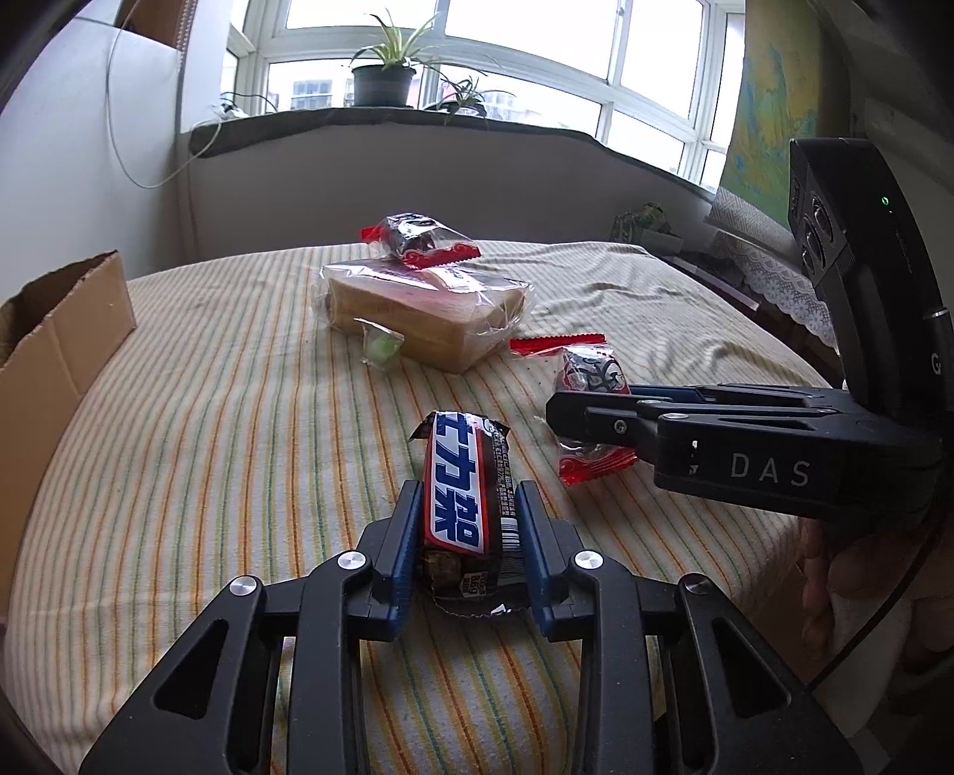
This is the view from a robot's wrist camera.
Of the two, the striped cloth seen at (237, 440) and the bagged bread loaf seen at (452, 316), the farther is the bagged bread loaf.
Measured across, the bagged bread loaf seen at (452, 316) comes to 4.8 cm.
